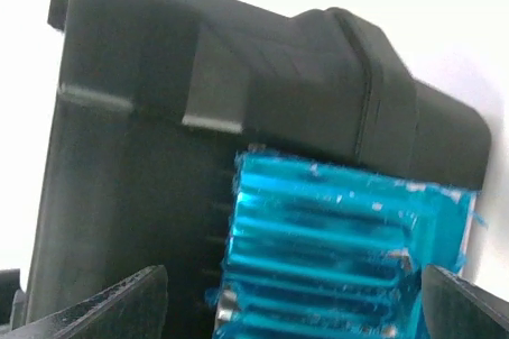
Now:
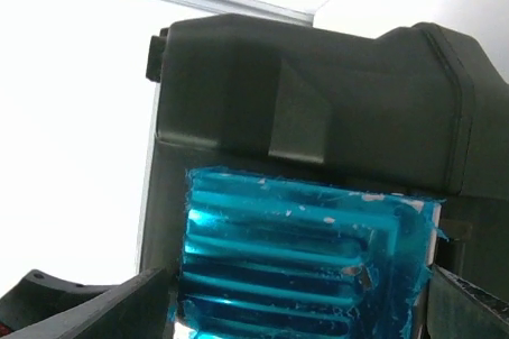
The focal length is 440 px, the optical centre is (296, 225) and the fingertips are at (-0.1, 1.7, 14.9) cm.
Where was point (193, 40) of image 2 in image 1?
out of view
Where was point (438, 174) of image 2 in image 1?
[349, 146]
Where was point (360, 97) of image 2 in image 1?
[277, 67]
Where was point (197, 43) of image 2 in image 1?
out of view
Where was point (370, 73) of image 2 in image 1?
[287, 46]
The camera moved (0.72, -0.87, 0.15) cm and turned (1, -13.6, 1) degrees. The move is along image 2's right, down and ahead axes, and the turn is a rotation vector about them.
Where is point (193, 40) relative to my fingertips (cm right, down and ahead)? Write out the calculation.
Match in image 1: out of view, so can't triangulate
Depth ≈ 15.0 cm
Right of the camera = (x - centre x) * depth / focal length = (193 - 296) * 15.0 / 440 = -3.5 cm
Down from the camera = (y - centre y) * depth / focal length = (40 - 225) * 15.0 / 440 = -6.3 cm
From the fingertips = (right, down, depth) - fingertips = (-3.5, -6.3, 15.0) - (-0.1, 1.7, 14.9) = (-3.4, -8.0, 0.1) cm
Would the fingertips close on that exact spot? no
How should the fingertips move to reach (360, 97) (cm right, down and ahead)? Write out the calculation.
Match in image 1: (277, 67)
Lens distortion: small
Without the rotation = (277, 67) rotated by (-1, 13.6, -1) degrees = (380, 72)
Shift in y = 72 - 97 = -25 px
Pixels from centre = 72 - 225 = -153 px
Depth = (focal length * move down - pixels from centre * move ahead) / shift = (440 * (-0.87) - (-153) * 0.15) / (-25) = (-382.8 - (-22.95)) / (-25) = -359.85 / (-25) = 14.4 cm
Right of the camera = (x - centre x) * depth / focal length = (360 - 296) * 14.4 / 440 = 2.1 cm
Down from the camera = (y - centre y) * depth / focal length = (97 - 225) * 14.4 / 440 = -4.2 cm
From the fingertips = (right, down, depth) - fingertips = (2.1, -4.2, 14.4) - (-0.1, 1.7, 14.9) = (2.2, -5.9, -0.5) cm
Would the fingertips close on that exact spot? no
